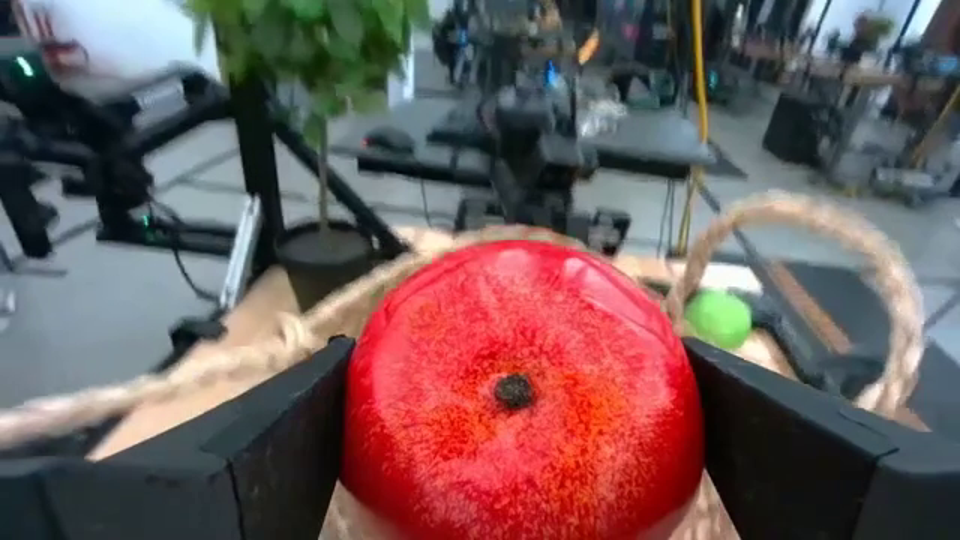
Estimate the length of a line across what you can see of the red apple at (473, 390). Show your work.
Physical size ~ 6.3 cm
Edge pixels: (347, 390), (696, 390)
Size in pixels = 696 - 347 = 349 px
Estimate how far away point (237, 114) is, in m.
0.599
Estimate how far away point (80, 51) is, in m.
4.377
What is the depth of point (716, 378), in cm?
9.0
